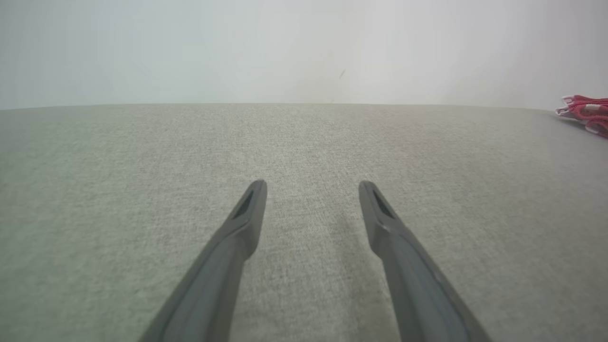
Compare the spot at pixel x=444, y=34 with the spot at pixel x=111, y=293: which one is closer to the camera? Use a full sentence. Between the spot at pixel x=444, y=34 and the spot at pixel x=111, y=293, the one more in the foreground is the spot at pixel x=111, y=293.
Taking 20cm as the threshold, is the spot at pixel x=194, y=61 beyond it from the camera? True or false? true
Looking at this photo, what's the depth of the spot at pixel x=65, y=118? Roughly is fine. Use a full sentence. The distance between the lens and the spot at pixel x=65, y=118 is 20cm.
